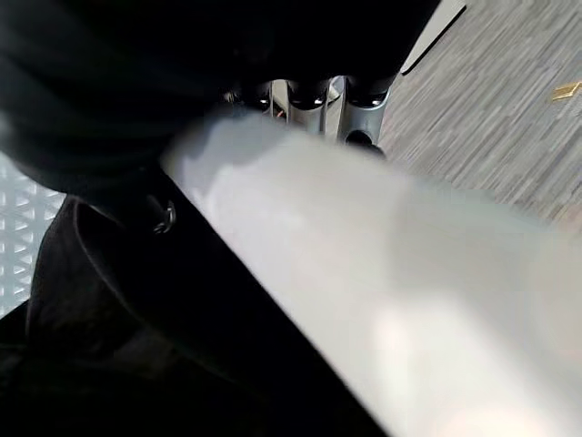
Prompt: Check if the point at (545, 338) is closer to camera than the point at (241, 261).
Response: Yes

Prompt: Order the point at (63, 317) and the point at (51, 126) by distance to the camera: which is closest?
Response: point at (51, 126)

Prompt: What's the range from the camera to the point at (348, 297) in millimetres?
Response: 55

Prompt: What's the depth of the point at (108, 313) in this frame in millimetres?
Response: 108

Prompt: The point at (572, 139) is how far from the camera in millimetres?
Response: 947

Prompt: Using depth, how far is the point at (348, 297) from the point at (545, 338) in millimetres?
Response: 42

